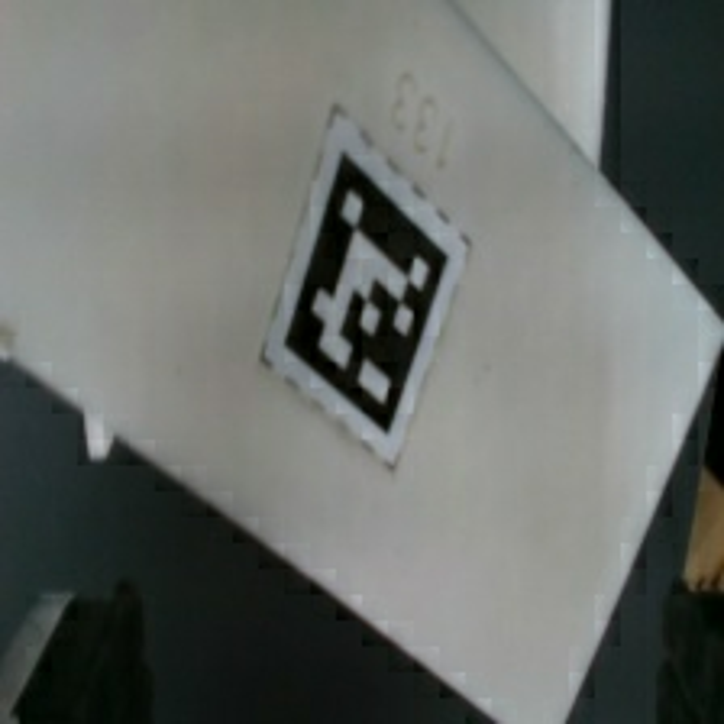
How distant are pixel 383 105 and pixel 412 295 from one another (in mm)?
18

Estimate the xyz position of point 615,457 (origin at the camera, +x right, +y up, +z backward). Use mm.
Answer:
(47, -11, -97)

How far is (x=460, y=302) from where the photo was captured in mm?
87

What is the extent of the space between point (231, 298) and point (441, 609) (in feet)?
0.171

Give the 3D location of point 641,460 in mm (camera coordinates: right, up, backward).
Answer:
(52, -11, -98)

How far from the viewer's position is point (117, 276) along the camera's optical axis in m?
0.078

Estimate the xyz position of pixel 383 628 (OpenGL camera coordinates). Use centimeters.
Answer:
(0.3, -3.0, -9.9)

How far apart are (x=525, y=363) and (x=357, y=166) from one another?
0.119 ft

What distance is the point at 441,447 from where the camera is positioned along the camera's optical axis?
0.092 meters

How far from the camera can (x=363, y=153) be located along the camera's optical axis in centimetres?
8.0

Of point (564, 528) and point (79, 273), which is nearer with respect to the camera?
point (79, 273)

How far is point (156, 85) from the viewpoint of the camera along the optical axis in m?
0.074

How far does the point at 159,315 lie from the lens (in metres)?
0.080

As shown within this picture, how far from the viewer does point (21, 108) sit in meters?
0.072

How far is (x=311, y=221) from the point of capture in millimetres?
81

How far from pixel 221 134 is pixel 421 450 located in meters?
0.045

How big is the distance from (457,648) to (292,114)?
66mm

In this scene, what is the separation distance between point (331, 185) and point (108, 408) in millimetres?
41

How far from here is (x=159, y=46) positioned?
0.073 meters
